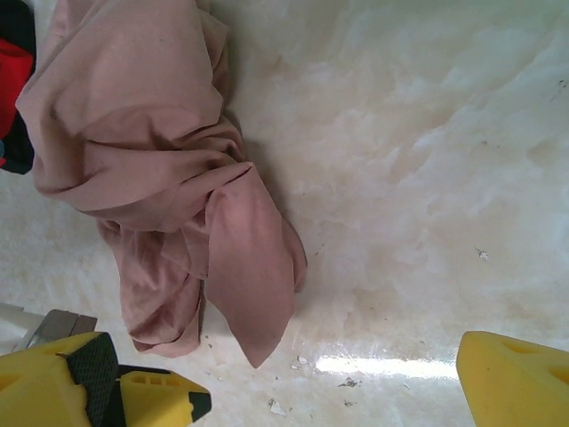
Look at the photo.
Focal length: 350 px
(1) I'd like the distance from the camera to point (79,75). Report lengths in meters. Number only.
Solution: 0.185
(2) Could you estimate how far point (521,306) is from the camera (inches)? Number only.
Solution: 7.1
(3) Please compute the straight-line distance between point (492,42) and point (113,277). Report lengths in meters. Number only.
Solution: 0.411
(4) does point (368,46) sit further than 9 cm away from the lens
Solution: yes
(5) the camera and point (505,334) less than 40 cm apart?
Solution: yes
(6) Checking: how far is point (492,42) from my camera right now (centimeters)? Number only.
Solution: 17.1
